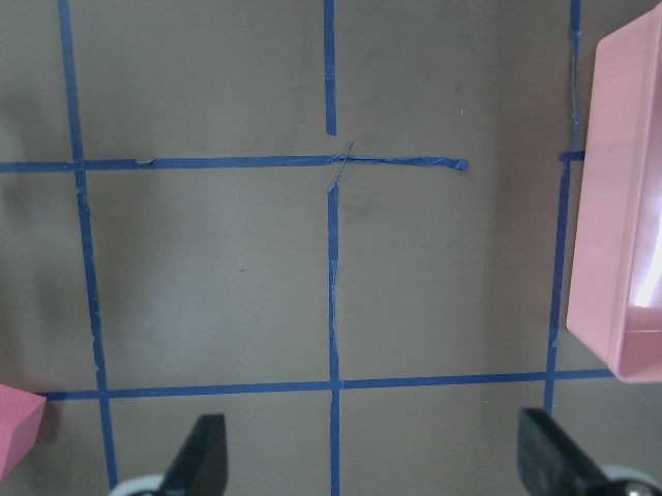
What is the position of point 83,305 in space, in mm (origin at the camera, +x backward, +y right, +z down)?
(-484, -251, 56)

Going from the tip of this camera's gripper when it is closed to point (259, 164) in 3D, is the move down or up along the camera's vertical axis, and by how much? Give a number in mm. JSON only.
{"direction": "up", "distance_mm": 141}

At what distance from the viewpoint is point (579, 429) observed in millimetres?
535

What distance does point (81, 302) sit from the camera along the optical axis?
19.02 inches

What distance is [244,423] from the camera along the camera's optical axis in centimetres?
51.4

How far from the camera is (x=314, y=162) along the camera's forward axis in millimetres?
469

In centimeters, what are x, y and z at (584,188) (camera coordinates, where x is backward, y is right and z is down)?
(-47.8, 25.2, -6.1)

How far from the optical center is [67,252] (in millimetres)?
474

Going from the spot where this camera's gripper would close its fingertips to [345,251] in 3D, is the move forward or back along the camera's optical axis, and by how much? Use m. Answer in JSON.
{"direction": "forward", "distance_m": 0.326}

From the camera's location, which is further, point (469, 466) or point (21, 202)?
point (469, 466)

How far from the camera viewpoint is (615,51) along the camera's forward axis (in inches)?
16.85

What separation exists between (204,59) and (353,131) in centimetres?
15.4

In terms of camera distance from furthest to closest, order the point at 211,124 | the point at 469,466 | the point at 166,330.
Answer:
the point at 469,466 → the point at 166,330 → the point at 211,124

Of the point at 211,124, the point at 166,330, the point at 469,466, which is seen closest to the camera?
the point at 211,124

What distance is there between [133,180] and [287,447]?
0.322 m

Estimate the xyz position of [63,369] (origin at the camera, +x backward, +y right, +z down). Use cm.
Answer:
(-49.5, -27.8, 12.4)

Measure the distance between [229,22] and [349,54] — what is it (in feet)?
0.376

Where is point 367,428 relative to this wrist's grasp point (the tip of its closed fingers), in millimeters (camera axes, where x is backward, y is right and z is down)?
(-362, 26, 137)

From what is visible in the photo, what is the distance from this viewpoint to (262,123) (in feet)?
1.510

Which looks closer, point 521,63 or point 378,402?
point 521,63

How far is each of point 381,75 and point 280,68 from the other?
0.095m

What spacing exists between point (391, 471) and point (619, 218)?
0.350 m

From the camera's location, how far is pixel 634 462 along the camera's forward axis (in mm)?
547

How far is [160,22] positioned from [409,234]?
1.010ft

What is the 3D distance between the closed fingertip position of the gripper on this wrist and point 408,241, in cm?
34.0

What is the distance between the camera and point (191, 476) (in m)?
0.112
